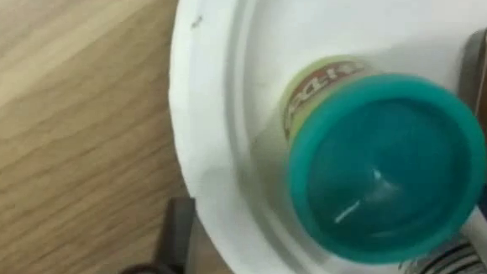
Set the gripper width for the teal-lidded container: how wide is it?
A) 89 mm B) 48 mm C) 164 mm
B
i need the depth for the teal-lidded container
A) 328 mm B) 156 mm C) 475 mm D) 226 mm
B
